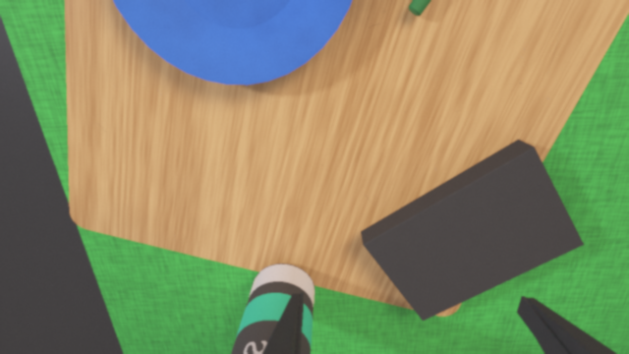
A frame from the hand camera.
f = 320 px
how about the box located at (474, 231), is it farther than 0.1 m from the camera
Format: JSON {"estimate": true}
